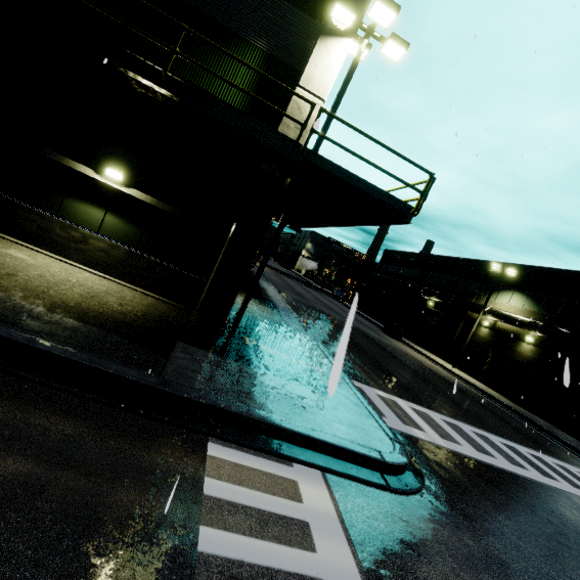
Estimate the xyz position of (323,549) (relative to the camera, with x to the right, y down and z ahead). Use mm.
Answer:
(394, 3042, 3912)

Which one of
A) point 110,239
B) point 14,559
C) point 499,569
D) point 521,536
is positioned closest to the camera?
point 14,559

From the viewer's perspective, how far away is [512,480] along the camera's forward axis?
9.15 metres

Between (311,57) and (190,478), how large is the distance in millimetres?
10851

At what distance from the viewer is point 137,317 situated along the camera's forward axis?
8062 mm

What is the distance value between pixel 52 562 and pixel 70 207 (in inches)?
367

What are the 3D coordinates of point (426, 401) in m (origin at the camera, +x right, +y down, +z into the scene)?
(5.56, 4.55, 13.52)

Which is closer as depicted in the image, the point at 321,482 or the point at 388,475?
the point at 321,482

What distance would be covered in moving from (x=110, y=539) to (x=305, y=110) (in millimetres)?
10431

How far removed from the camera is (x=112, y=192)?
375 inches

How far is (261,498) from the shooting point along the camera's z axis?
13.9 ft

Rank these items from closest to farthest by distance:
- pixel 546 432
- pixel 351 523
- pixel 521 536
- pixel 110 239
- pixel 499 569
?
pixel 351 523 < pixel 499 569 < pixel 521 536 < pixel 110 239 < pixel 546 432

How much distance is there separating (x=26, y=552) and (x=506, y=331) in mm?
32934

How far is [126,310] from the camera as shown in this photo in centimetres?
809

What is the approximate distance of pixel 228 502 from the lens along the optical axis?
3934mm

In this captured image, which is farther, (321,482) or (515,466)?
(515,466)

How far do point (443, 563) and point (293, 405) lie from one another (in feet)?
10.6

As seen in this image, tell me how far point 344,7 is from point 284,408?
10.6 metres

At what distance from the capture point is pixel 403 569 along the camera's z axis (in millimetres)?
4189

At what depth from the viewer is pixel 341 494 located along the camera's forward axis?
5.06 m

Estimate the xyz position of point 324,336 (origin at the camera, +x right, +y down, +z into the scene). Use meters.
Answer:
(1.85, 2.45, 17.56)

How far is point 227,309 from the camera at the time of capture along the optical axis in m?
10.4
